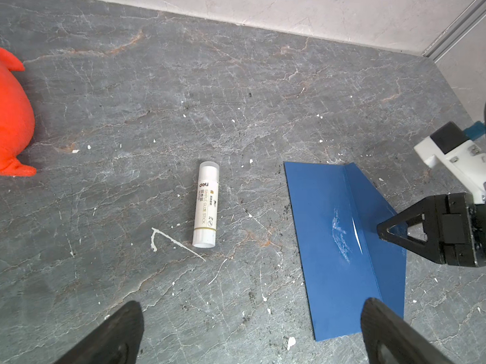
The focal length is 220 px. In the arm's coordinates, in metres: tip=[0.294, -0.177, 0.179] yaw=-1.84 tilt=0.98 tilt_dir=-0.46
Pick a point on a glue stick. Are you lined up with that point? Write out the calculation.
Glue stick: pixel (206, 205)
Going straight down, the gripper lands at: (208, 316)
Error right in the image ≈ -0.013 m
Error up in the image ≈ 0.105 m
Image right, in the arm's axes = (cos(yaw), sin(yaw)) = (cos(-1.84), sin(-1.84)) = (-0.266, -0.964)
Image up, in the arm's axes = (-sin(yaw), cos(yaw)) = (0.964, -0.266)
Move = error right * image right + error up * image up = -0.013 * (-0.266, -0.964) + 0.105 * (0.964, -0.266) = (0.105, -0.015) m
New position = tip + move = (0.294, -0.177) + (0.105, -0.015) = (0.399, -0.192) m
Length of the move = sqrt(0.105^2 + (-0.015)^2) = 0.106 m
Lined up (within 0.02 m)? 0.106 >= 0.02, so no
